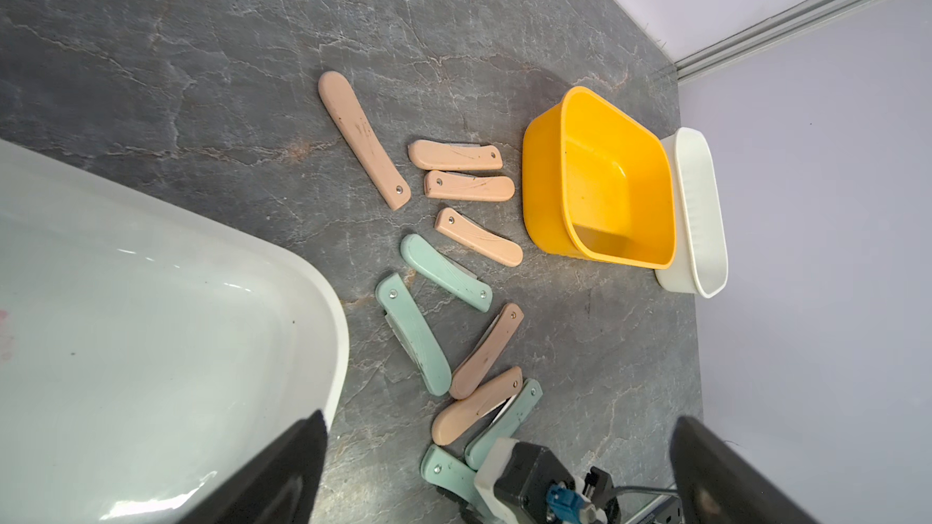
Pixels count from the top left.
Please estimate the fingertips' distance from the teal knife at 403,316. Answer in inches. Answer in a sentence. Measured from the fingertips, the teal knife at 403,316 is 7.1 inches away.
Please estimate the fingertips' distance from the yellow box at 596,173. Answer in inches. Answer in a sentence. Measured from the fingertips, the yellow box is 17.0 inches away.
